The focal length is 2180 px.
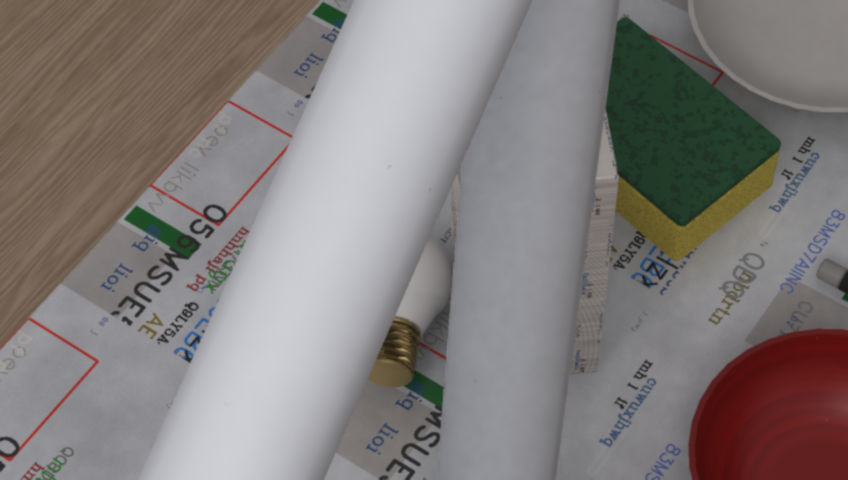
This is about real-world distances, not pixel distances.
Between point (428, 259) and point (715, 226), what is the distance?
15.8cm

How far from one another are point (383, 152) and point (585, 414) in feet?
1.700

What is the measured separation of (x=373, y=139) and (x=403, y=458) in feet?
1.654

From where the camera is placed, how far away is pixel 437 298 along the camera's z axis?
1071mm

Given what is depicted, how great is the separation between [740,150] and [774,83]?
0.080 meters

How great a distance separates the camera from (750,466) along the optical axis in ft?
3.434

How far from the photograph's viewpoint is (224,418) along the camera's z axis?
0.558 meters

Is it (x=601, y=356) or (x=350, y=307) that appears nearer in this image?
(x=350, y=307)

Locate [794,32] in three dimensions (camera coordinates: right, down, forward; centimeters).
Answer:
(20.3, -11.4, 119.5)

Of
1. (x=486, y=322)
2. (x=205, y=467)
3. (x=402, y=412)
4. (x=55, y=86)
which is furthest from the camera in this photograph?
(x=55, y=86)

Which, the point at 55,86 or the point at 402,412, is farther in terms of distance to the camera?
the point at 55,86

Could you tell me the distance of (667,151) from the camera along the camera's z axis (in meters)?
1.109

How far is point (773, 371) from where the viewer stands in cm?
105.4

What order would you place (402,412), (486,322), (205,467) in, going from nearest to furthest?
(205,467) < (486,322) < (402,412)

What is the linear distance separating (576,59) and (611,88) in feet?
1.495

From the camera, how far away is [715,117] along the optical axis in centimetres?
112.1

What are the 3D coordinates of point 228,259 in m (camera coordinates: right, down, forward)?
(-0.101, 0.010, 1.122)

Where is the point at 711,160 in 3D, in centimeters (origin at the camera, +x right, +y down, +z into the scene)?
(14.6, -4.0, 110.6)

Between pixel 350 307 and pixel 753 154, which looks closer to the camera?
pixel 350 307

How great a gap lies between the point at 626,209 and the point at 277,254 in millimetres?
573

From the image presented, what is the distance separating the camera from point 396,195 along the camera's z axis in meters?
0.571

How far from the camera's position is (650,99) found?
1128 mm

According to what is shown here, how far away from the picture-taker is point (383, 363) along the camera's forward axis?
3.437ft
